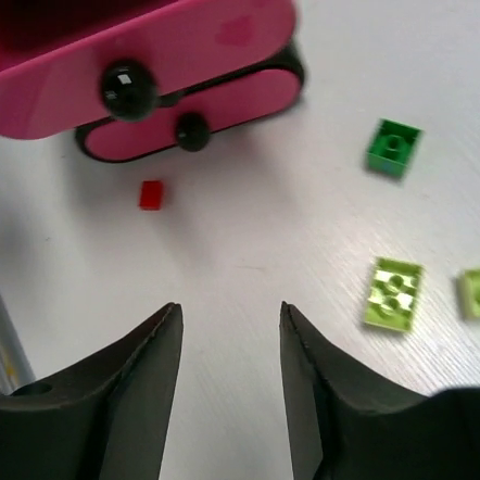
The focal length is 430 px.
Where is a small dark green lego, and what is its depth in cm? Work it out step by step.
Location: (391, 151)
Endpoints: (382, 172), (401, 124)
Size in the image = √((401 − 382)² + (172 − 124)²) = 52 px
True size ≈ 3.7 cm
Distance = focal length × true size ÷ size in the image = 430 × 3.7 ÷ 52 = 30.6 cm
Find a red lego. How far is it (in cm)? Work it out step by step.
Location: (152, 189)
Endpoints: (151, 180), (151, 210)
Size in the image = 210 − 180 = 30 px
True size ≈ 2.6 cm
Distance = focal length × true size ÷ size in the image = 430 × 2.6 ÷ 30 = 37.3 cm
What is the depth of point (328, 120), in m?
0.355
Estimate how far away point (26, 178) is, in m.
0.412
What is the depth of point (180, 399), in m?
0.323
